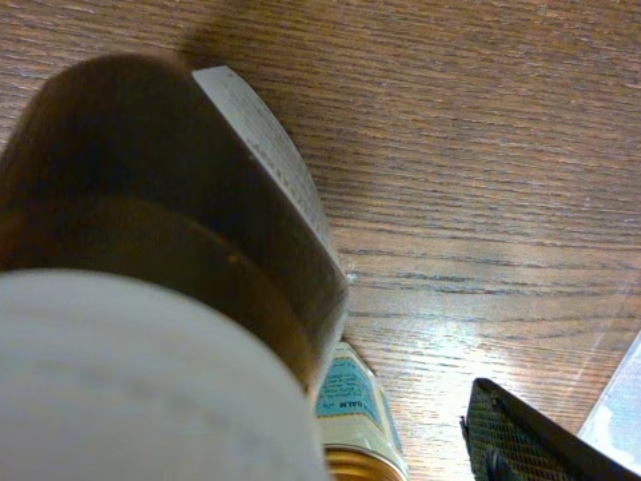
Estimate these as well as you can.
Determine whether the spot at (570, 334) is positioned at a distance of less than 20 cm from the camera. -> Yes
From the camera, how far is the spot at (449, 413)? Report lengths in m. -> The depth is 0.152 m.
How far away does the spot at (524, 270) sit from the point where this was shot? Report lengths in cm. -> About 13.0 cm.
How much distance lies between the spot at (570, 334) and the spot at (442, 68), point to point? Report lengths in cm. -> Looks like 9.6 cm.
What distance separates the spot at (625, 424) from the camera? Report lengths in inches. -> Close to 6.3 in.
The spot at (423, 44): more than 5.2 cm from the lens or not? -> Yes
